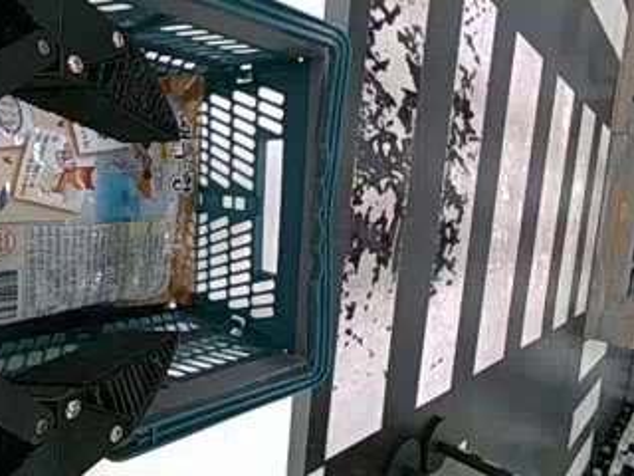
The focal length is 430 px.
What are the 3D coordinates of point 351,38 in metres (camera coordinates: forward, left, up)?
(1.575, -0.128, 0.736)

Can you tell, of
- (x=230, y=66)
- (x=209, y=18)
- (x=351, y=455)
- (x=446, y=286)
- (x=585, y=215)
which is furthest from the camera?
(x=585, y=215)

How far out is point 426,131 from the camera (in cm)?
203.4

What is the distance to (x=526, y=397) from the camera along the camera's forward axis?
12.639 ft

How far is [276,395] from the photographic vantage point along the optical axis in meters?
0.230

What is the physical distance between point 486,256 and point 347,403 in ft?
4.713

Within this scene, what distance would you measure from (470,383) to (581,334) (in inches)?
131.44

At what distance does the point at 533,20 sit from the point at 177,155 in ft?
10.803

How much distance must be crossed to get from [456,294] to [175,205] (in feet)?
7.888

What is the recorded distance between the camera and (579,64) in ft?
12.207

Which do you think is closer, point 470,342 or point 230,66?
point 230,66

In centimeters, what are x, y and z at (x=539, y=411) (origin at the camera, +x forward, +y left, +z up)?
(432.0, -228.1, -177.8)

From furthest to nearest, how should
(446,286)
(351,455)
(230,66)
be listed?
(446,286), (351,455), (230,66)

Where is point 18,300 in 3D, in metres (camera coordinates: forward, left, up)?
(0.242, 0.166, -0.035)

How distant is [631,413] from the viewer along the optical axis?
9745 millimetres

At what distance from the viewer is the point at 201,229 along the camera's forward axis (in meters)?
0.335

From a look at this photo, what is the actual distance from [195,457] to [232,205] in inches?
9.55

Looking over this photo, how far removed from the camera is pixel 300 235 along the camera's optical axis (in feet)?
0.860

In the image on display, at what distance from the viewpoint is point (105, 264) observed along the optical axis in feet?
0.889

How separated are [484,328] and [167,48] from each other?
9.819ft

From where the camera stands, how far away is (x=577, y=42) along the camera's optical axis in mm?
3601

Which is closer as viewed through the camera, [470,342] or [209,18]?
[209,18]

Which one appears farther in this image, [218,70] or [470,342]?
[470,342]
